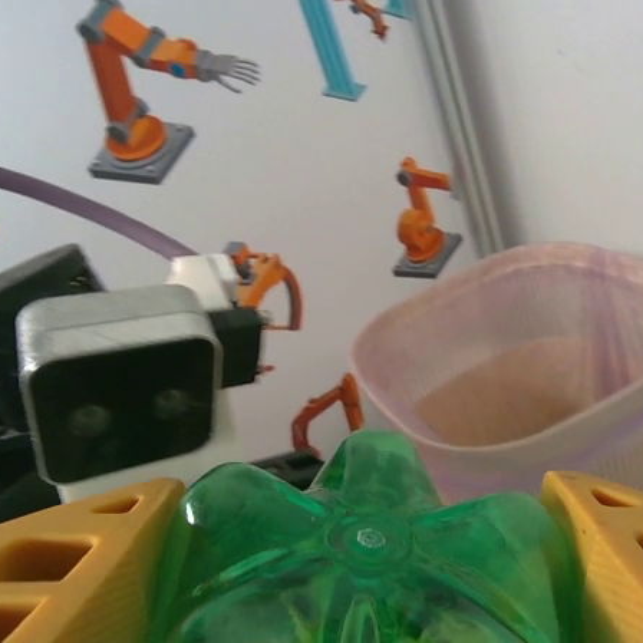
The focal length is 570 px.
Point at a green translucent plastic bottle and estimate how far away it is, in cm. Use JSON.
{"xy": [359, 557], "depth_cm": 7.6}
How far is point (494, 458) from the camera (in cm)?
33.9
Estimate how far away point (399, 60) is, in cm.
75.5
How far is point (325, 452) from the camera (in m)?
0.86
